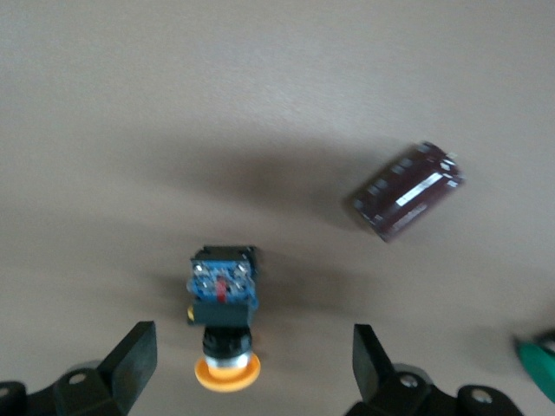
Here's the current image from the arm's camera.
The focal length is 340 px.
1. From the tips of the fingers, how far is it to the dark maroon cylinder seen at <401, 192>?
Distance is 10.0 cm.
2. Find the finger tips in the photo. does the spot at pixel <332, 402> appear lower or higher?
In the photo, the spot at pixel <332, 402> appears lower than the finger tips.
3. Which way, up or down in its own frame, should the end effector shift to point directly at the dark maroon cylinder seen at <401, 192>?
Move up.
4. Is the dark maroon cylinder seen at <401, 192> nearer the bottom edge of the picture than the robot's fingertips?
No.
